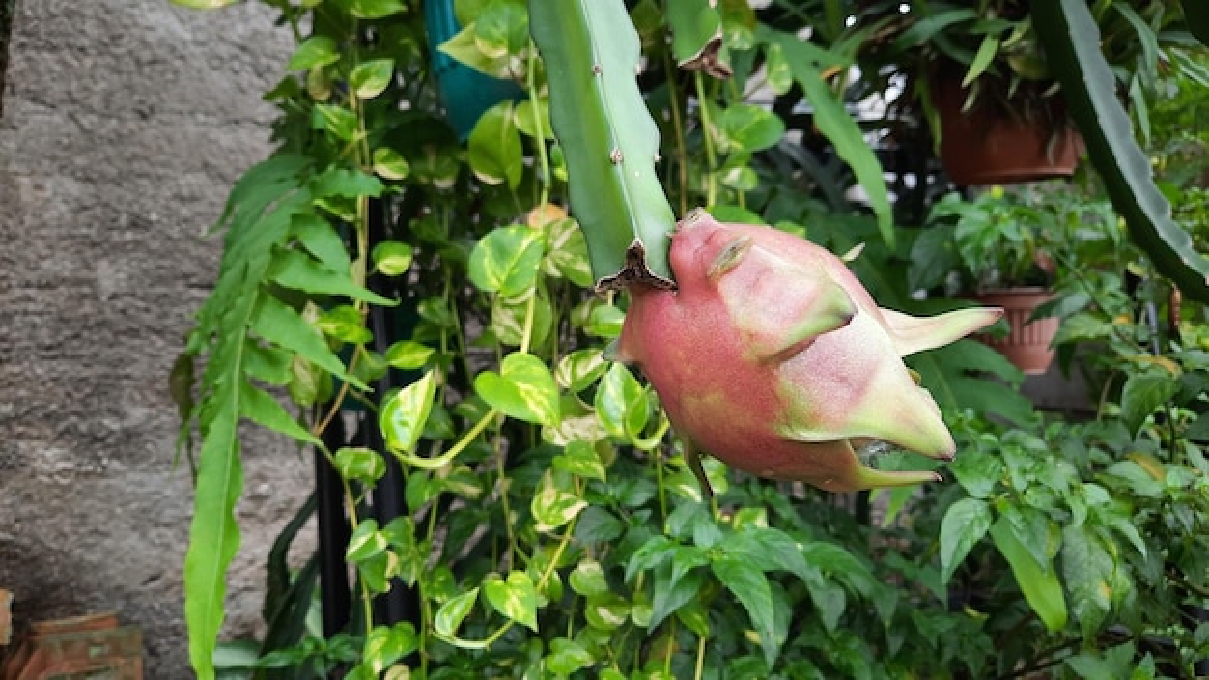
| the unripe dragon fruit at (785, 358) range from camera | 52 cm |
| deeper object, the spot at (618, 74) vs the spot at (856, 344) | The spot at (618, 74) |
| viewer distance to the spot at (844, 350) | 53 cm |
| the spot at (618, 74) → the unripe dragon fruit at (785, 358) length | 16 cm |
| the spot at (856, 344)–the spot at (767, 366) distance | 3 cm |
